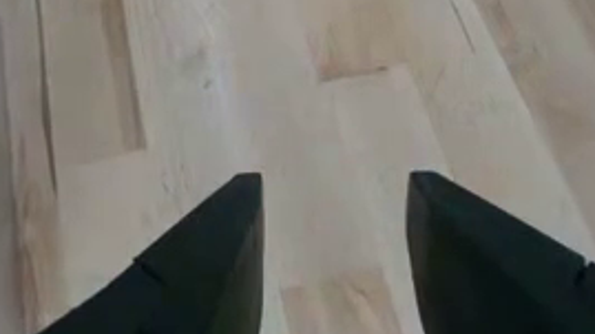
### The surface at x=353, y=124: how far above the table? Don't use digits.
zero centimetres

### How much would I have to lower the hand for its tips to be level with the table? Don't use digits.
twenty centimetres

